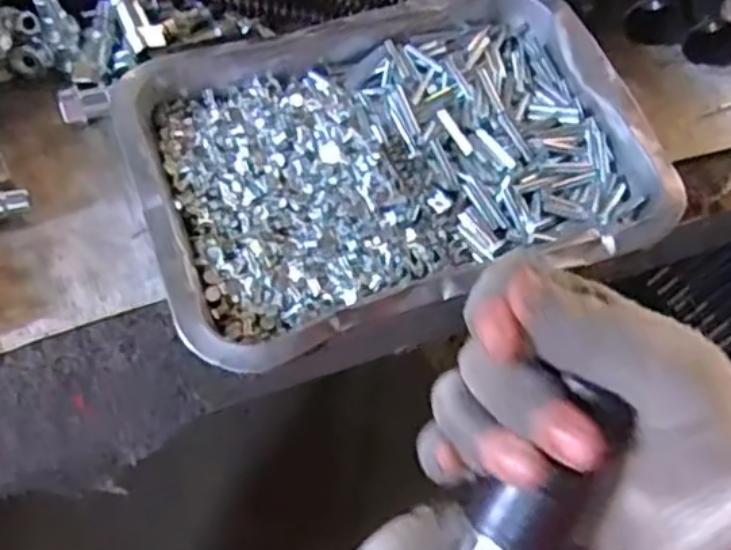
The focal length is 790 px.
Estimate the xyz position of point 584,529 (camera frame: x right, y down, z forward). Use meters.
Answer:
(0.072, 0.084, 0.257)

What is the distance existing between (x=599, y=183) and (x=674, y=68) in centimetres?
12.7

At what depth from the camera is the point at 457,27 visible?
0.451m

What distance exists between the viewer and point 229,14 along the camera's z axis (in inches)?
18.28

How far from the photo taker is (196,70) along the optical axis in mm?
418

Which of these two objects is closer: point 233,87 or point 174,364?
point 174,364

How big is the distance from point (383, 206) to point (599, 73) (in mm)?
144

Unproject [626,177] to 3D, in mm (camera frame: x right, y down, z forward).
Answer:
(137, -51, 409)

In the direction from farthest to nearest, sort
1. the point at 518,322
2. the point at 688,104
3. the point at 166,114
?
the point at 688,104, the point at 166,114, the point at 518,322

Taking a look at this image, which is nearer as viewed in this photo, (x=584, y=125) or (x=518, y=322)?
(x=518, y=322)

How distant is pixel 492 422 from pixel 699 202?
251 millimetres

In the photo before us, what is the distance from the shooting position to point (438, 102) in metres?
0.419

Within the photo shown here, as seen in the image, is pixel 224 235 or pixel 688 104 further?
pixel 688 104

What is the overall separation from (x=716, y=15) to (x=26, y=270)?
1.349 ft

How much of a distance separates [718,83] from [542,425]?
33.7cm

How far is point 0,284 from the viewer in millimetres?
378

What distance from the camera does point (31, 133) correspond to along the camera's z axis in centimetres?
43.4

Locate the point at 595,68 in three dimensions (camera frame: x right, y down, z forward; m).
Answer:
(0.125, -0.113, 0.425)

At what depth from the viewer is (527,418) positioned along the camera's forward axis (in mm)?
229

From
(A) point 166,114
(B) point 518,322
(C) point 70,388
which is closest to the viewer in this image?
(B) point 518,322

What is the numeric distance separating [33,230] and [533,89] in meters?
0.273

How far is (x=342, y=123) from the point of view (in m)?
0.411

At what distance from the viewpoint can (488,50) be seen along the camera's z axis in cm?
43.8
